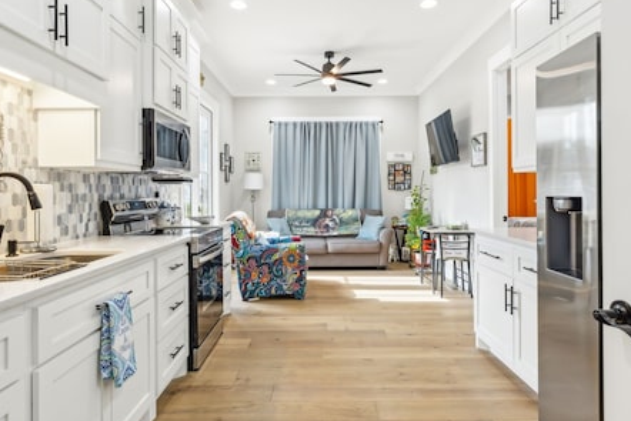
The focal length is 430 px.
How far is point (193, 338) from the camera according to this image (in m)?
2.82

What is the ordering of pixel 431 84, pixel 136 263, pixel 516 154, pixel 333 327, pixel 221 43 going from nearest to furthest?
pixel 136 263, pixel 516 154, pixel 333 327, pixel 221 43, pixel 431 84

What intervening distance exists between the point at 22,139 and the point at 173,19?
1.56 m

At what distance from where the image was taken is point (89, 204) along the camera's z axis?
108 inches

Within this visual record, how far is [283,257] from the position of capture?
472cm

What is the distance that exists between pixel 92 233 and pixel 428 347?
2485 millimetres

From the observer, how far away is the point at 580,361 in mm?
1606

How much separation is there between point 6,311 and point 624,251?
1583mm

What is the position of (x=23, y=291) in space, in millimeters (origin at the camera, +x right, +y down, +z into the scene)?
(-802, 222, 1213)

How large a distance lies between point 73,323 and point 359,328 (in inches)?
103

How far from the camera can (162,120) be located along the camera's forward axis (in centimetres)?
296

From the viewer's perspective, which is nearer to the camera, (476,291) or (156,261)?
(156,261)

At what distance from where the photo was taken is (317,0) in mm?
3823

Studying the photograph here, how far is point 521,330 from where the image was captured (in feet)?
8.37

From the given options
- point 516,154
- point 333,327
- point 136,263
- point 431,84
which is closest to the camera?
point 136,263

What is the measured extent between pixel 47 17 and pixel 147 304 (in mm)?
1305

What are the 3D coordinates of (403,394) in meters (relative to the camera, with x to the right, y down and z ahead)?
(0.51, 1.06, 2.54)

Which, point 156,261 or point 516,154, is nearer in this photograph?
point 156,261

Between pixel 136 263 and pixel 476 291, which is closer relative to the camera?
pixel 136 263

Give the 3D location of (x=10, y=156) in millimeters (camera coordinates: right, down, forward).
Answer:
(-1405, -253, 2010)

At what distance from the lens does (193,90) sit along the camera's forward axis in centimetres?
369

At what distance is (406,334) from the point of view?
3567 millimetres

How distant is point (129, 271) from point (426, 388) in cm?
181
